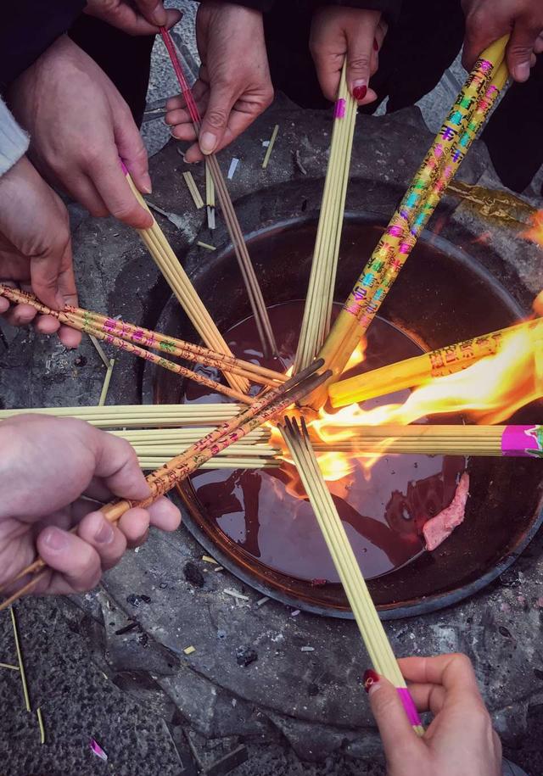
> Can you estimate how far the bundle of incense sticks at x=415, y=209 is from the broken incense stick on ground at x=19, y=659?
56.4 cm.
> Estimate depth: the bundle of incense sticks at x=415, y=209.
72.4 cm.
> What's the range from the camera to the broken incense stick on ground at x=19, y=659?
85.7 cm.
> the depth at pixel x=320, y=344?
77.6 cm.
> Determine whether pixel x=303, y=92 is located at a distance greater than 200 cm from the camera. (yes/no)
No.
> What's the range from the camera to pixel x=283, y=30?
86.7 cm.
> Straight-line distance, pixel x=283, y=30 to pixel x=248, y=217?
18.5 cm.
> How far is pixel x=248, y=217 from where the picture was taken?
88.5 cm.
